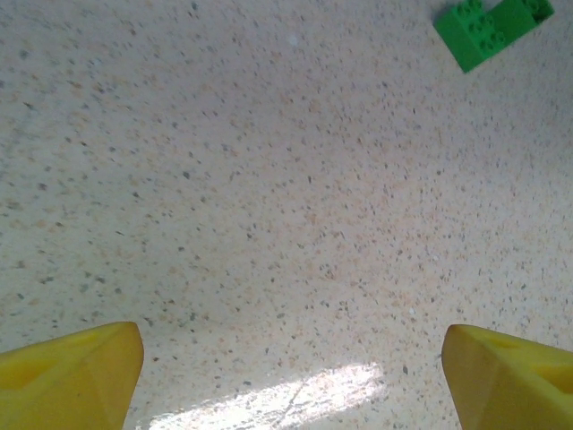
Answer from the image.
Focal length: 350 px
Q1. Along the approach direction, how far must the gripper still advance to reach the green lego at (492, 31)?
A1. 0.242 meters

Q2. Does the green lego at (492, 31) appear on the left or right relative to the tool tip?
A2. right

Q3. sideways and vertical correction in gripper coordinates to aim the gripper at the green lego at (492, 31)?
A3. 0.157 meters right, then 0.078 meters up

